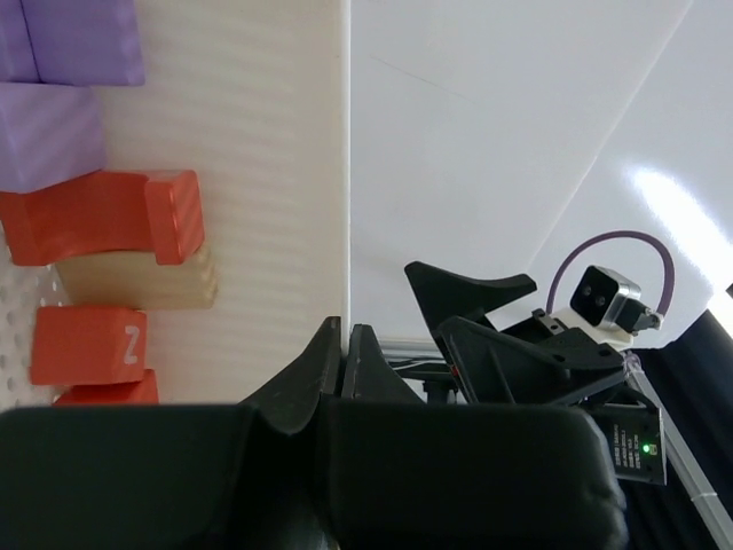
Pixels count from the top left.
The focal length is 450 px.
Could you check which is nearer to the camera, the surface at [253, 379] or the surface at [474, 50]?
The surface at [253, 379] is the nearer one.
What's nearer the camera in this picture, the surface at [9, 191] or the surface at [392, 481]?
The nearer one is the surface at [392, 481].
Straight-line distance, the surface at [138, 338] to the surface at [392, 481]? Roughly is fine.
About 21 cm, straight-line.
